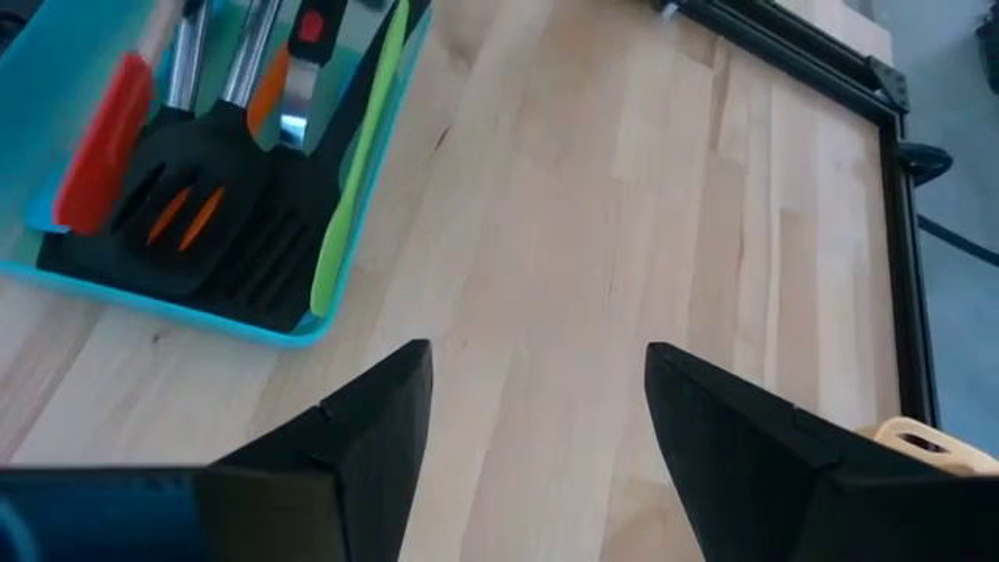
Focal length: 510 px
<question>Give the lateral move that would center the gripper on the teal tray at x=186, y=297. Measure in centimeters. Just the number. Positive means right.</question>
<answer>-18.1</answer>
<question>Tell me which way, left or right, the TCP should go for the black turners at x=219, y=234.</question>
<answer>left</answer>
<question>tcp to the black turners at x=219, y=234 along the approach axis, how far
Measure in centimeters. Just the number.</question>
<answer>18.0</answer>
<question>How far back from the lens is the teal tray at x=186, y=297 (centimeters)? Just the number.</question>
<answer>27.7</answer>
